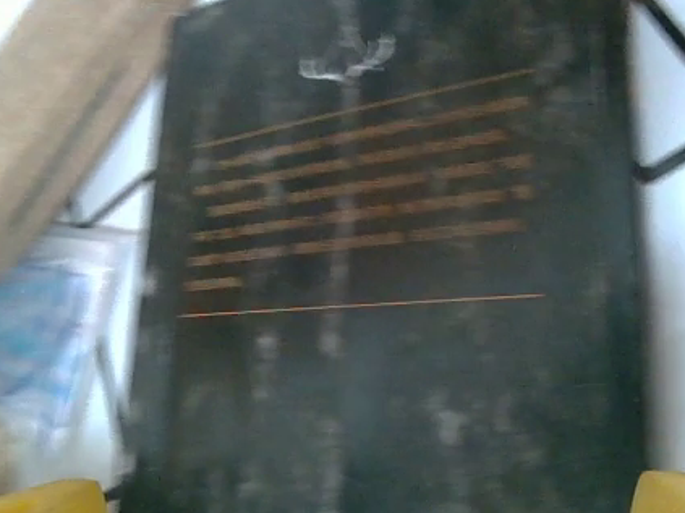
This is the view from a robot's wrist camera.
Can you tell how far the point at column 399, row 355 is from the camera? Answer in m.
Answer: ~0.149 m
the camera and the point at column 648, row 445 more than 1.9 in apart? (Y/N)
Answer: Y
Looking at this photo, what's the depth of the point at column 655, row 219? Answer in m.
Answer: ~0.140 m
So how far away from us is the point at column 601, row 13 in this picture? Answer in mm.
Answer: ~143 mm
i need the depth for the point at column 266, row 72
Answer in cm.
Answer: ~19.3 cm
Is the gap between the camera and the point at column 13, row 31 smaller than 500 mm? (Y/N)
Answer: Y
